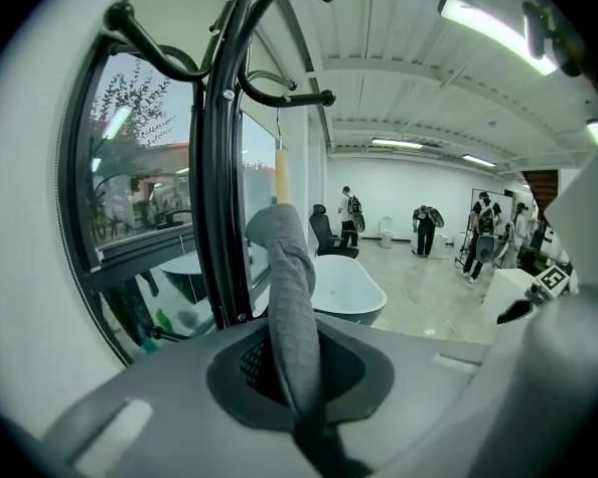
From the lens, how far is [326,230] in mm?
2426

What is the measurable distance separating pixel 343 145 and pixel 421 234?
3.194 metres

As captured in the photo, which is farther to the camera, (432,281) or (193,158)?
(432,281)

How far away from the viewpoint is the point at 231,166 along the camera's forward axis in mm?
140

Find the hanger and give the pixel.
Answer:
(283, 174)

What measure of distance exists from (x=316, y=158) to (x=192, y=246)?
234.9cm

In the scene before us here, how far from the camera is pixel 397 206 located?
12.784 ft

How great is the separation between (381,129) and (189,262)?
12.211ft

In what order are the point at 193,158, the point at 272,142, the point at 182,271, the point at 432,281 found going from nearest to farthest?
1. the point at 193,158
2. the point at 182,271
3. the point at 272,142
4. the point at 432,281

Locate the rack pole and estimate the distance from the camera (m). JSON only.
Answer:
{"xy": [219, 187], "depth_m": 0.137}

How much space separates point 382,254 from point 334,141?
3.121 metres

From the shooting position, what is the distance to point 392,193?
385.3cm

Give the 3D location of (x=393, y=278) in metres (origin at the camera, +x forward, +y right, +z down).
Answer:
(2.269, 1.576, 0.652)

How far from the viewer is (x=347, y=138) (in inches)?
133.44

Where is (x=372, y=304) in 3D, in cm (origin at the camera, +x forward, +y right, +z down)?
(98.6, 53.7, 47.2)

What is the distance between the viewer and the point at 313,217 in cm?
231.2

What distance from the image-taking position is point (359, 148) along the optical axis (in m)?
3.783

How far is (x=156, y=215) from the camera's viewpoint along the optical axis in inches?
17.25

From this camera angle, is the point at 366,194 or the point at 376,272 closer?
the point at 376,272
